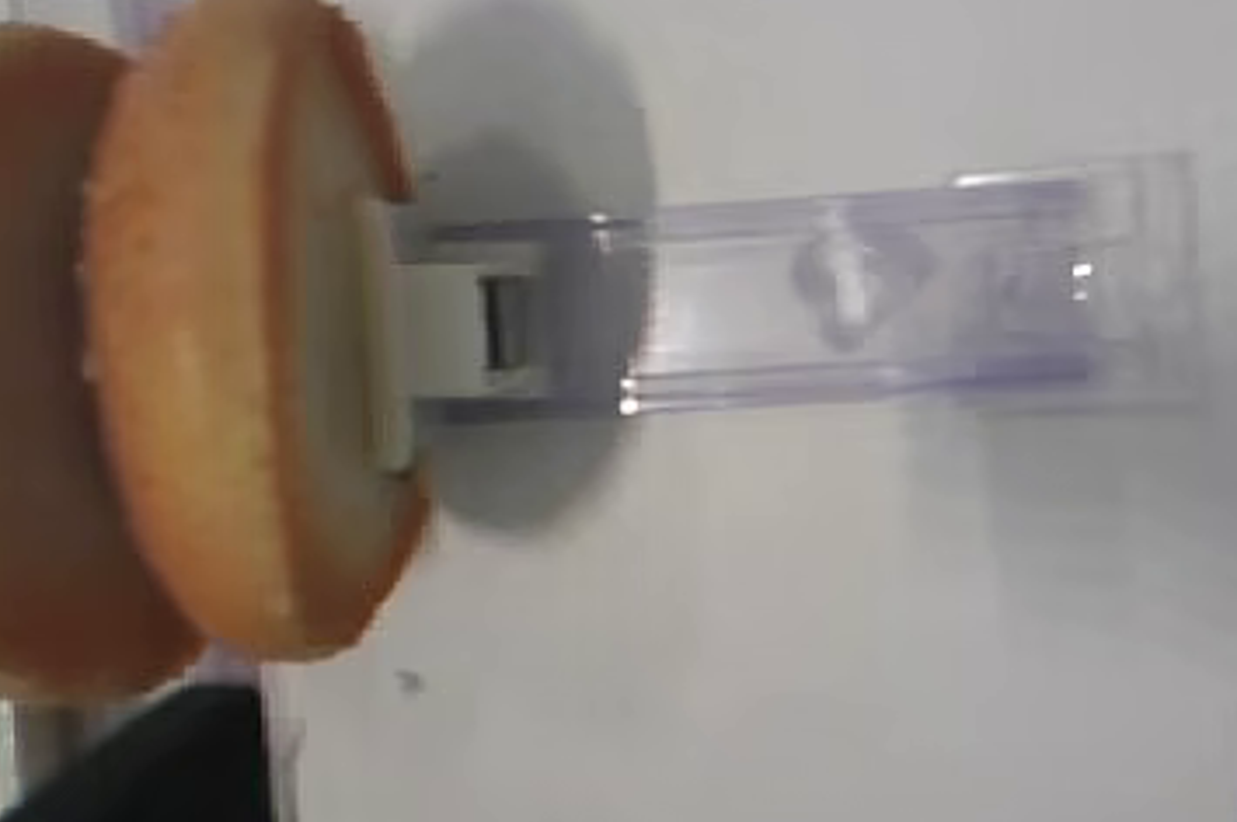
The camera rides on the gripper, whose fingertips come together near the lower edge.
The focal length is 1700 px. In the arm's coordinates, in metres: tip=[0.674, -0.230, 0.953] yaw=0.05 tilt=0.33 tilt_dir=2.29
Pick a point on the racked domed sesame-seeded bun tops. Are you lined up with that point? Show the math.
Racked domed sesame-seeded bun tops: pixel (263, 315)
Spot straight below the gripper: (955, 487)
Gap right in the image ≈ -0.072 m
Gap up in the image ≈ 0.031 m
Image right, in the arm's axes = (cos(yaw), sin(yaw)) = (cos(0.05), sin(0.05)) = (0.999, 0.050)
Image up, in the arm's axes = (-sin(yaw), cos(yaw)) = (-0.050, 0.999)
Move = gap right × image right + gap up × image up = -0.072 × (0.999, 0.050) + 0.031 × (-0.050, 0.999) = (-0.073, 0.027) m
Goal = tip + move = (0.674, -0.230) + (-0.073, 0.027) = (0.601, -0.203) m
Distance to move = √((-0.073)² + 0.027²) = 0.078 m
Lined up (within 0.02 m)? 0.078 ≥ 0.02, so no
